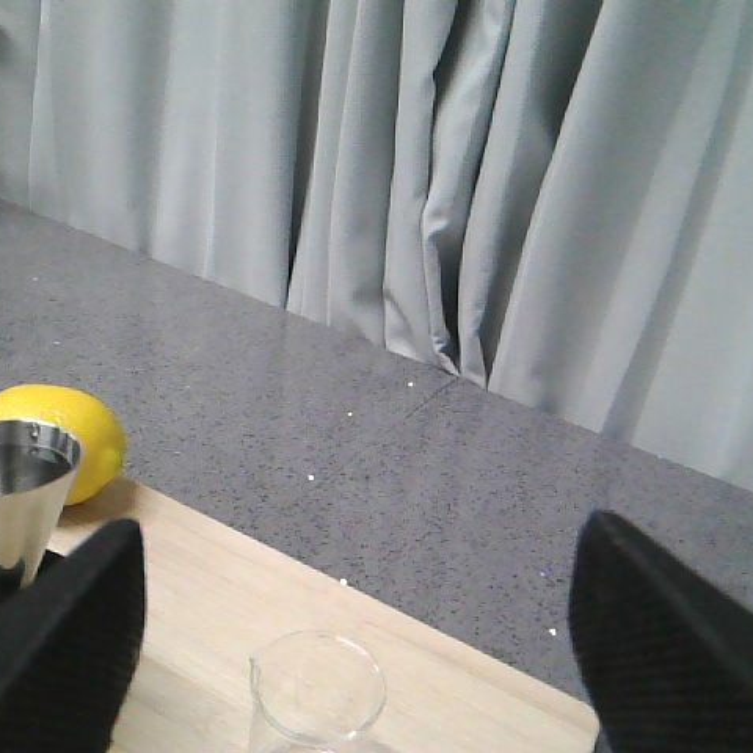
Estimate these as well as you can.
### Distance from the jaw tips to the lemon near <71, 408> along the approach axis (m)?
Around 0.276 metres forward.

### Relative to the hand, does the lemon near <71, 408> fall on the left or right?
Left for the lemon near <71, 408>.

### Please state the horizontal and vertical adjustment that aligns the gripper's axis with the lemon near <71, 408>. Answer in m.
The alignment correction needed for the lemon near <71, 408> in the end effector's frame is 0.155 metres to the left and 0.096 metres down.

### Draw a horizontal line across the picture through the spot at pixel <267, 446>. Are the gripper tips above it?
No.

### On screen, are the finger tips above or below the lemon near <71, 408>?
The finger tips appear below the lemon near <71, 408> in the picture.

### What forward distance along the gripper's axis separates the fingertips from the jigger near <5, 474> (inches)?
It's 5.8 inches.

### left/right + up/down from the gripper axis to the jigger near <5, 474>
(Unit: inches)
Go 5.1 inches to the left and 2.5 inches down.

